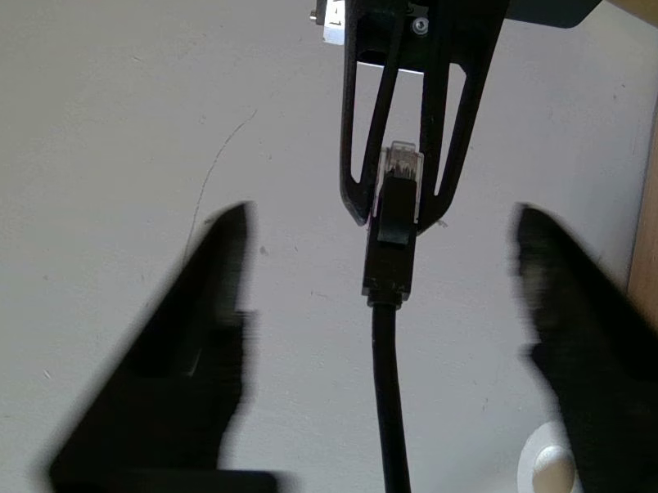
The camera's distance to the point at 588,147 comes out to 51 cm.
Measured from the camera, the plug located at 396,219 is 13 cm away.
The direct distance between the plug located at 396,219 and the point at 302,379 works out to 29 cm.
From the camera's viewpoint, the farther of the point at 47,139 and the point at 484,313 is the point at 484,313.
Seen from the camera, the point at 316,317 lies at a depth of 41 cm.
